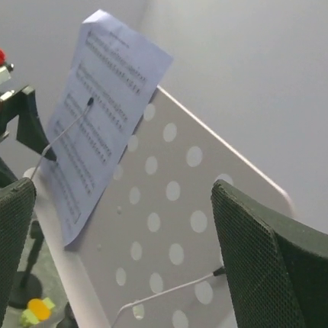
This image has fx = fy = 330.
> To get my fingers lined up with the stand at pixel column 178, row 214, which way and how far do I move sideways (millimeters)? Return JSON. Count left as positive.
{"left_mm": -49}
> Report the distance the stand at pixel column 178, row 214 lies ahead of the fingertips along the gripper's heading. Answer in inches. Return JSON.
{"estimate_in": 2.9}
